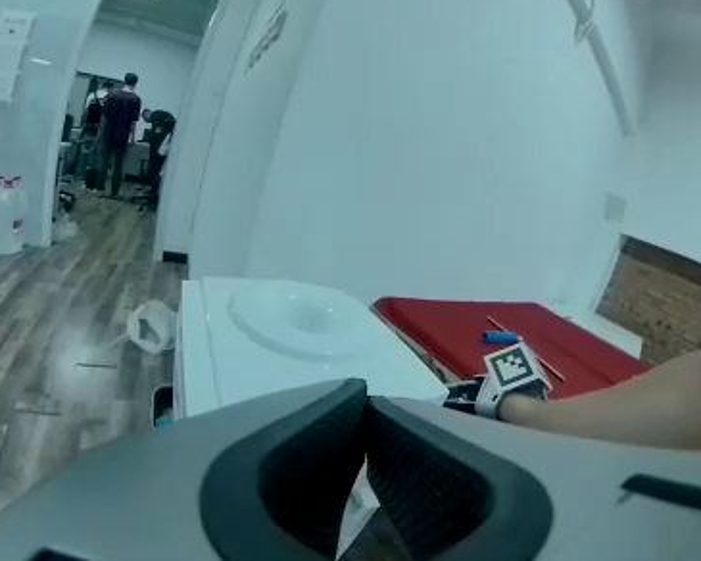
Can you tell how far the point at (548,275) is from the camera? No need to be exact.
57 inches

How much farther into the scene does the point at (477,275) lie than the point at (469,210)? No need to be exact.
7 inches

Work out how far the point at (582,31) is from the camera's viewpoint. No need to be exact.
30 inches

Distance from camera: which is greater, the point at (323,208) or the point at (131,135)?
the point at (131,135)

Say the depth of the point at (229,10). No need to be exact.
62 inches

